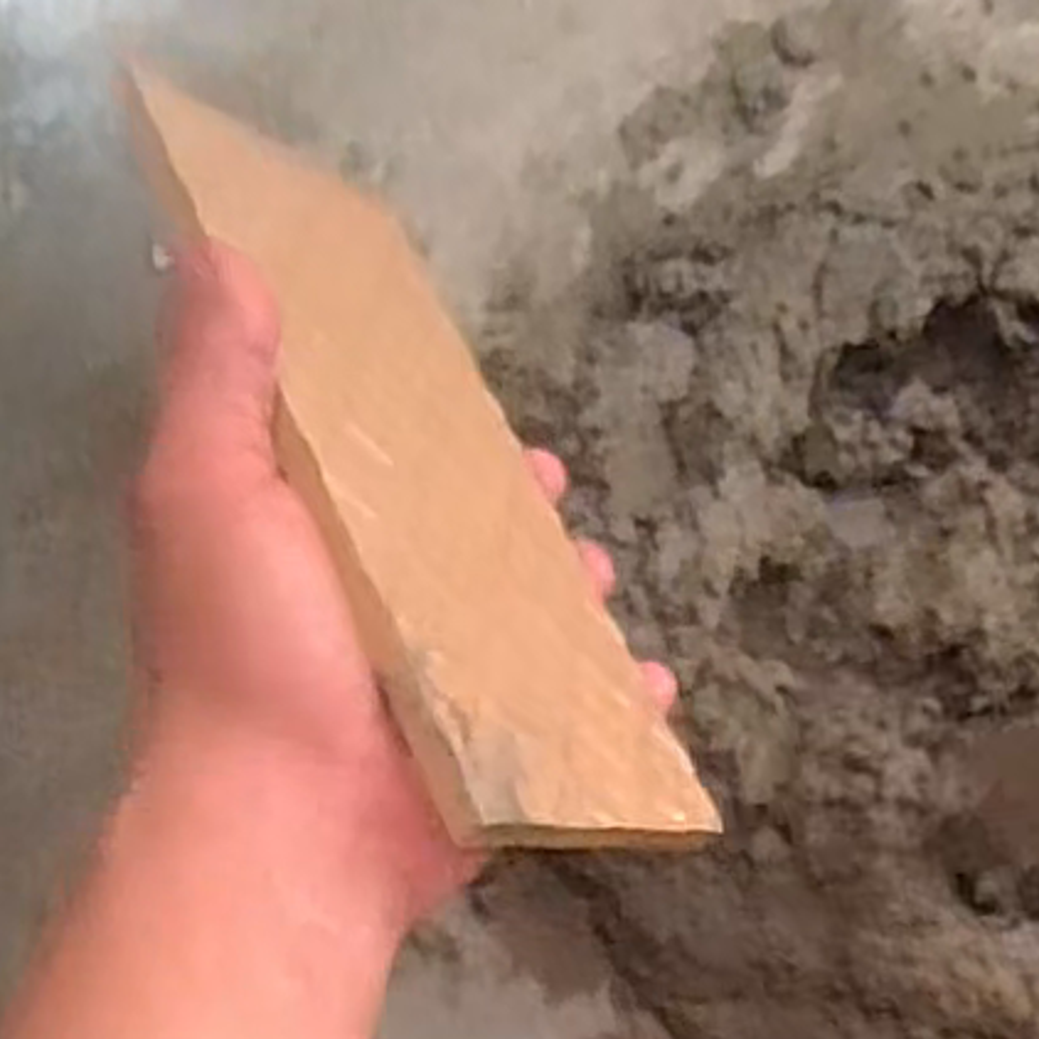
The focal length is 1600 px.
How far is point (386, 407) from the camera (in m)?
0.361
